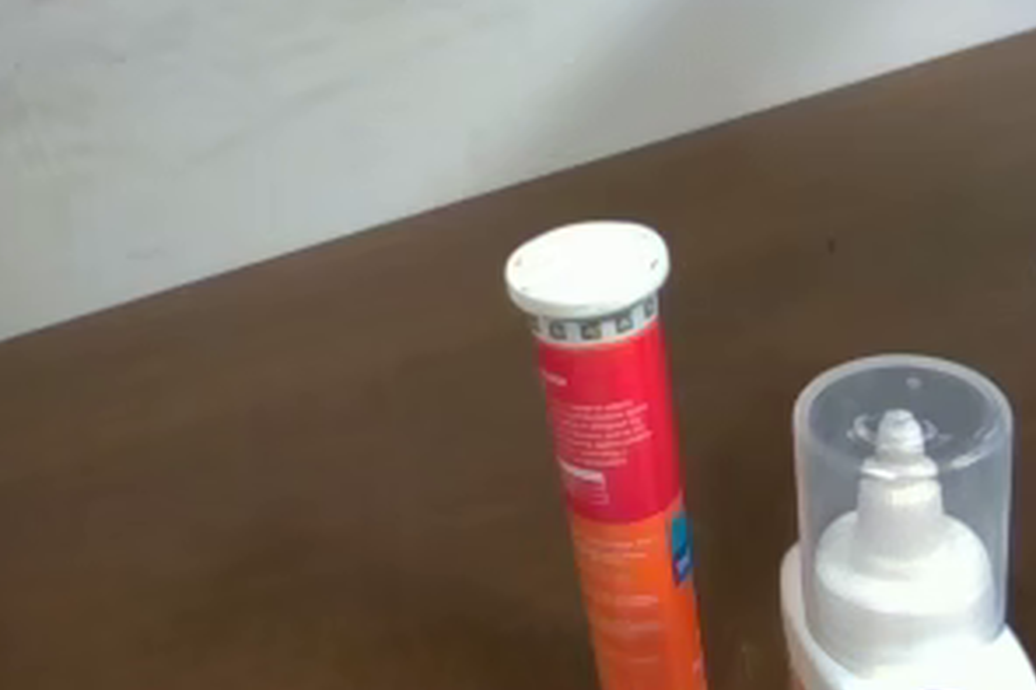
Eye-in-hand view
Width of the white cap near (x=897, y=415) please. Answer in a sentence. I'd say 3.0 cm.
